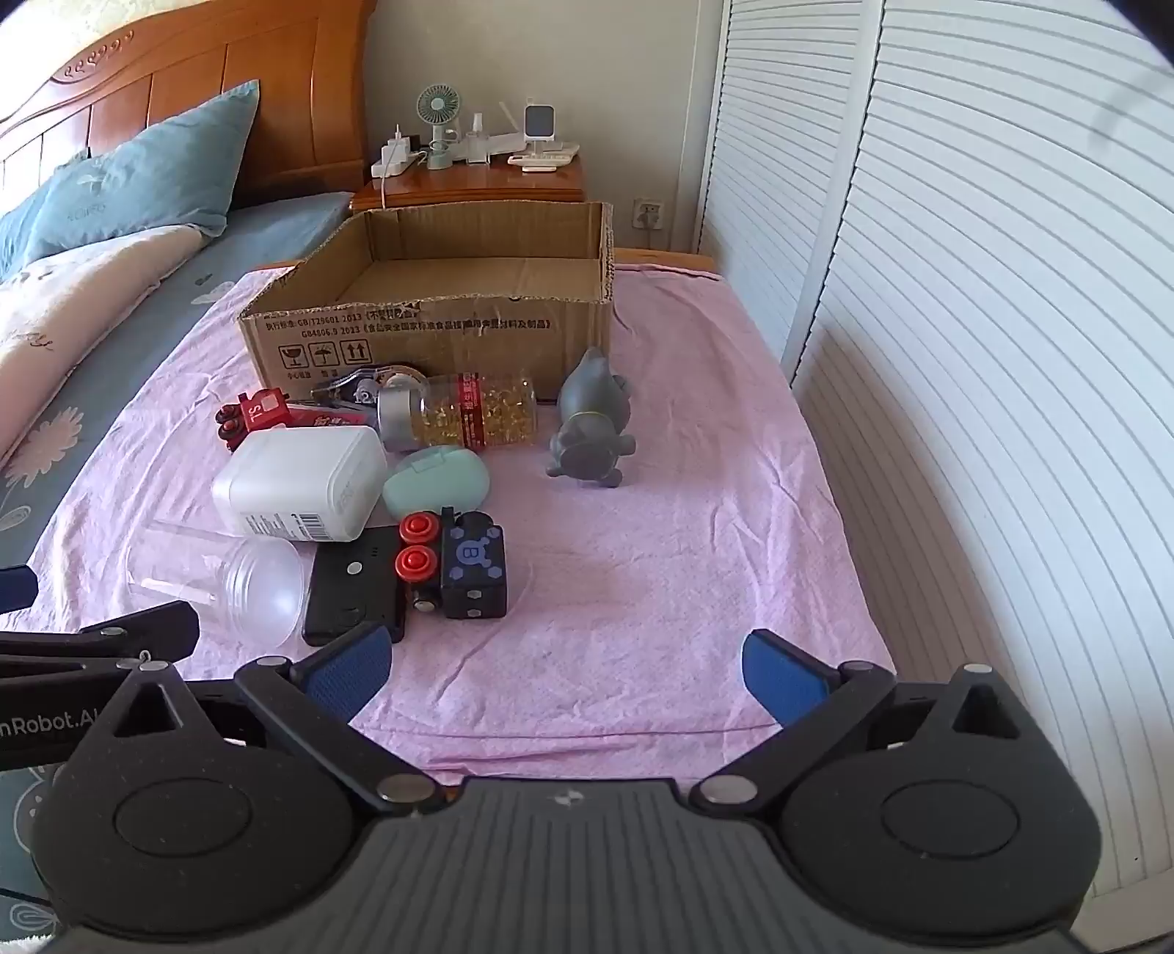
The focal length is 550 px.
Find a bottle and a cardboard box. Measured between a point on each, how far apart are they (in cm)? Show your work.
Bottle: pixel (478, 412), depth ≈ 30.3 cm
Cardboard box: pixel (446, 323), depth ≈ 31.2 cm
Difference across the image ≈ 6.2 cm
Depth difference = 31.2 − 30.3 = 0.9 cm
Straight-line distance = √(difference across the image² + depth difference²) = √(6.2² + 0.9²) = 6.3 cm
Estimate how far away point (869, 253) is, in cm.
51.4
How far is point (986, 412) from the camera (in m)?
0.360
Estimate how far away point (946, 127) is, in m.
0.327
